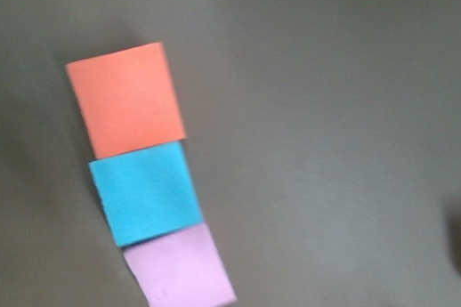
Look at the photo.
Prompt: Exceeds 3.2 cm in width: the blue block located at column 146, row 189? True or false?
Response: True.

Prompt: How wide do my fingers need to spread to hold the orange block located at column 124, row 91? Answer in cm.
Response: Approx. 5.9 cm.

